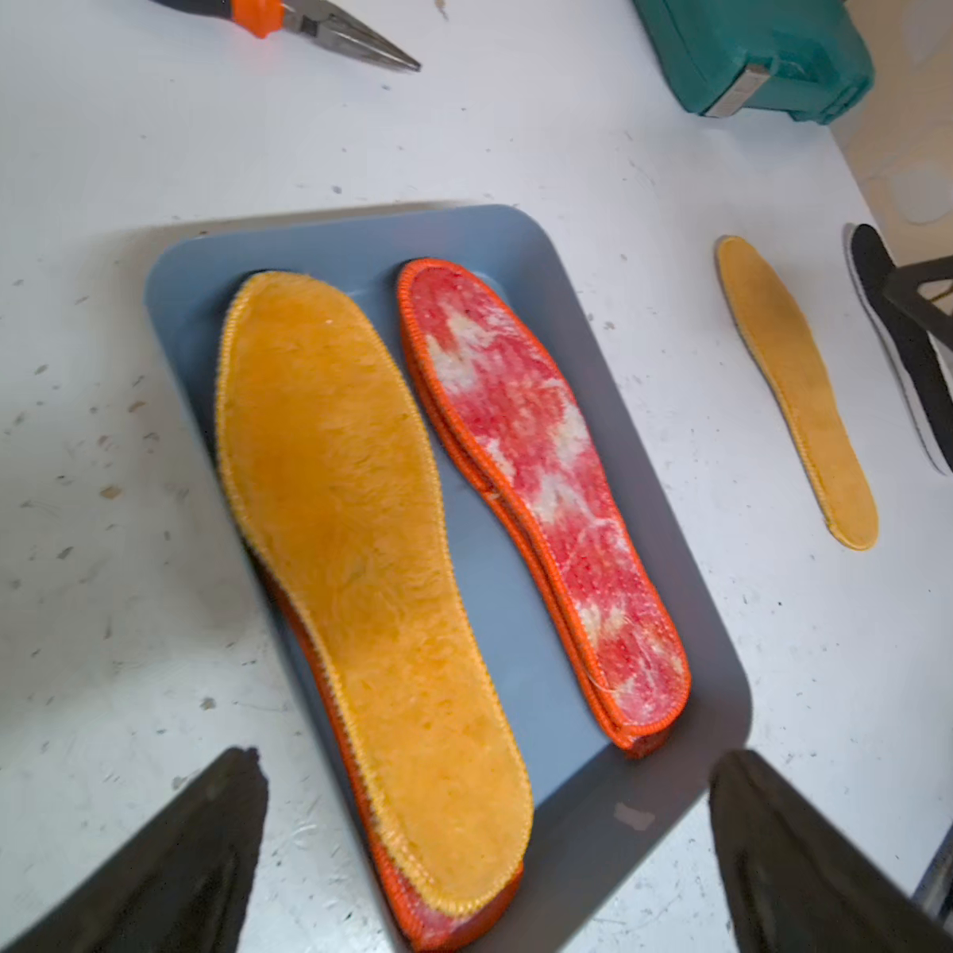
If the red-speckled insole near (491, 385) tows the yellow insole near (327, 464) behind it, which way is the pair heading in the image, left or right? Right
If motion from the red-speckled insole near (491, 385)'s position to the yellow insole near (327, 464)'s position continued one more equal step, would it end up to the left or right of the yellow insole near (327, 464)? Left
